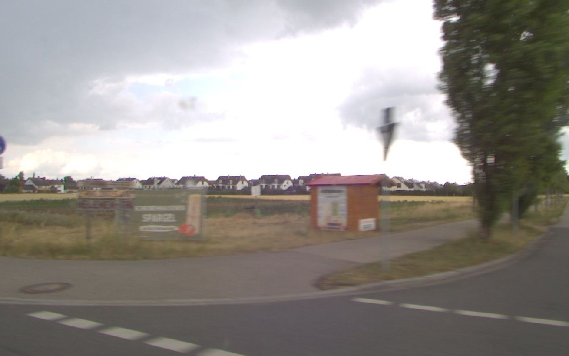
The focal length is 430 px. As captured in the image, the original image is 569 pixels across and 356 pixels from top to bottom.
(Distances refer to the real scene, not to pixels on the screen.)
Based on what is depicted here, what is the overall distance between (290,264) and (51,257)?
19.7ft

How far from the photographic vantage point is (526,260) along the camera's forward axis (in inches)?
434

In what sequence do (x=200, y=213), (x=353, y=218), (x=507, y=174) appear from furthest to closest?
(x=353, y=218)
(x=200, y=213)
(x=507, y=174)

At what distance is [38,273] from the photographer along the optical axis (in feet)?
27.0

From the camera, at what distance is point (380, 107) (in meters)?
8.61

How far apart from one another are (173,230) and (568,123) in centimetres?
1632

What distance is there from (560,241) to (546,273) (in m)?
7.87

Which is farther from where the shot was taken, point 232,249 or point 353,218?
point 353,218

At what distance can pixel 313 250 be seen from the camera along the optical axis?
1163 centimetres

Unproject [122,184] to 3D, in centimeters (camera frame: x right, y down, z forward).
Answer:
(-431, 17, 1141)

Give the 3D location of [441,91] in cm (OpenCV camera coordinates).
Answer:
(483, -254, 1313)

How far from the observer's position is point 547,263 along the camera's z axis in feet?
34.2

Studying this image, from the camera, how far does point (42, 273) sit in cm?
826

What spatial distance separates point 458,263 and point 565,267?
2.46m

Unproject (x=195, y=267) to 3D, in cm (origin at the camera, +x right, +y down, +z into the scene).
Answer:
(-189, 181, 901)

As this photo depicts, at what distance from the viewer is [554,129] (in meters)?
17.8

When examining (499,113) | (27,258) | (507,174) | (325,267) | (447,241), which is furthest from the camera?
(447,241)

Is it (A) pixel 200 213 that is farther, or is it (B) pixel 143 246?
(A) pixel 200 213

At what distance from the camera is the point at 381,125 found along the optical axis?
8773 millimetres

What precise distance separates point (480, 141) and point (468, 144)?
62 cm

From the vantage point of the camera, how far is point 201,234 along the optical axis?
48.7 feet

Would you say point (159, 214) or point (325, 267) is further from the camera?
point (159, 214)

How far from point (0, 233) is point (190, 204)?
6.47 meters
